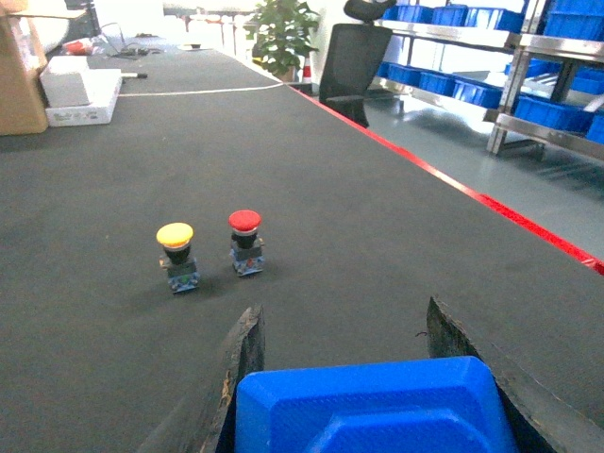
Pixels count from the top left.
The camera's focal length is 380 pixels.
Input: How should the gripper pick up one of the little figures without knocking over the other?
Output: Approach slowly and grip it gently.
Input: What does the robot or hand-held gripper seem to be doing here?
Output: It seems to be holding a blue object above a dark surface, perhaps to move it or set it down.
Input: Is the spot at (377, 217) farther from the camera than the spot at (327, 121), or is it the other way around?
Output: the spot at (327, 121)
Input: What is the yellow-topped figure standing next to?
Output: It is standing next to a similar figure with a red top.
